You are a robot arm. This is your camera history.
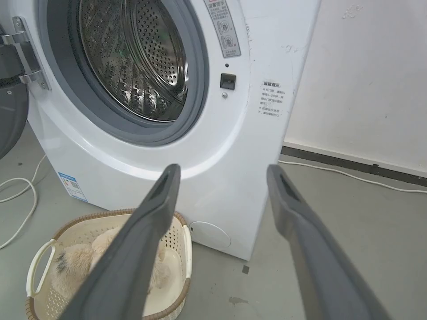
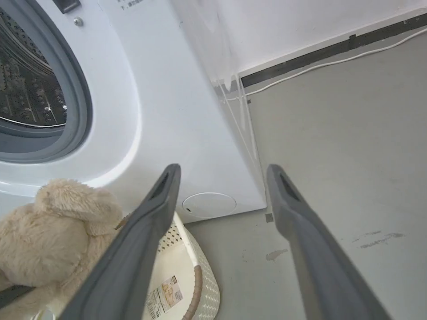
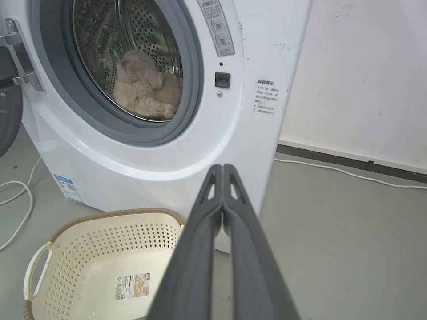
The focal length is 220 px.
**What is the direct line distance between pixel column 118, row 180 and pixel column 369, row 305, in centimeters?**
~68.9 centimeters

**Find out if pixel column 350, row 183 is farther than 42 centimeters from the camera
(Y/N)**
Y

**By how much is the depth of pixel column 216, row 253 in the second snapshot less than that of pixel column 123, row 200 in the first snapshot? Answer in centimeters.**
11.6 centimeters

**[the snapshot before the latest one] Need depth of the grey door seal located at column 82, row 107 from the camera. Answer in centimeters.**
~29.4 centimeters

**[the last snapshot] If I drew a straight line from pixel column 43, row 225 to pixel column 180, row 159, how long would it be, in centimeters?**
~55.1 centimeters

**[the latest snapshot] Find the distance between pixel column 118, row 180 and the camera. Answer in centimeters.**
~53.7 centimeters

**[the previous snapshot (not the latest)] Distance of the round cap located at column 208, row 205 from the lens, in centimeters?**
~46.0 centimeters

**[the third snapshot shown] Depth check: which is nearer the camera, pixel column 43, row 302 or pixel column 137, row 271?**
pixel column 43, row 302

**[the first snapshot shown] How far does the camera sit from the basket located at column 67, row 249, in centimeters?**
~40.0 centimeters

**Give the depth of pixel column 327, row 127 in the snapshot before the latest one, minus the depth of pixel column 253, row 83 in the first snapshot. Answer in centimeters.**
29.5 centimeters

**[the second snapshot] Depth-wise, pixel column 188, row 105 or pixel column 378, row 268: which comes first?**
pixel column 188, row 105

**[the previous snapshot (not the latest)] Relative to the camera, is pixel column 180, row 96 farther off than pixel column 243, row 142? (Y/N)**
N

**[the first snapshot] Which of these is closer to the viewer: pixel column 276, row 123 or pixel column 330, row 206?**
pixel column 276, row 123

